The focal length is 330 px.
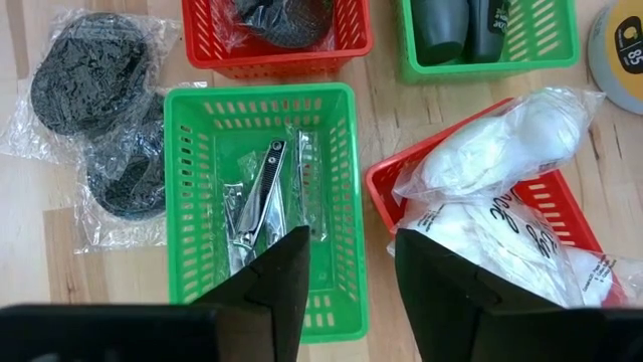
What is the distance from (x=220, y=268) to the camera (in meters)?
0.234

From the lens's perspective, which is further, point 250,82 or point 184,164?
point 250,82

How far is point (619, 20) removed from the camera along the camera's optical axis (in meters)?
0.245

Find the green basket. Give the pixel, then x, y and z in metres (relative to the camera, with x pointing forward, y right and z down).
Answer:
(196, 172), at (0.218, -0.083, -0.007)

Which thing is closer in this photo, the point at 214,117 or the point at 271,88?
the point at 271,88

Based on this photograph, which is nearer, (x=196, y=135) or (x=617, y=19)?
(x=196, y=135)

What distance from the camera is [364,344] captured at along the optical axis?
24.5cm

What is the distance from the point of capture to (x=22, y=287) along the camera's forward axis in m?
0.231

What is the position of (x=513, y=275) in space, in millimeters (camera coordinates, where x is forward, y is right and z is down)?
(161, 96, 46)

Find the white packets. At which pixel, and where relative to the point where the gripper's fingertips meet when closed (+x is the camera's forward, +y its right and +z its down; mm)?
(502, 201), offset (68, 89, -8)

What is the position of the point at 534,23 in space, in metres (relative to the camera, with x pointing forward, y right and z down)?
(0.236, 0.156, -0.116)

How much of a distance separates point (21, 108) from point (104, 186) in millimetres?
89

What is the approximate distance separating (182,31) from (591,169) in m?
0.347

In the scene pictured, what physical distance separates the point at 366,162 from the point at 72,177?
0.718 ft

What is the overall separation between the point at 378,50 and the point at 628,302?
0.762 feet

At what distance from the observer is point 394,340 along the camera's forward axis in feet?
0.808

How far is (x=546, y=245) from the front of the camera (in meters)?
0.165

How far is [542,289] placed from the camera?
0.159 m

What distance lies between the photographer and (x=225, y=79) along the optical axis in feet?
0.824
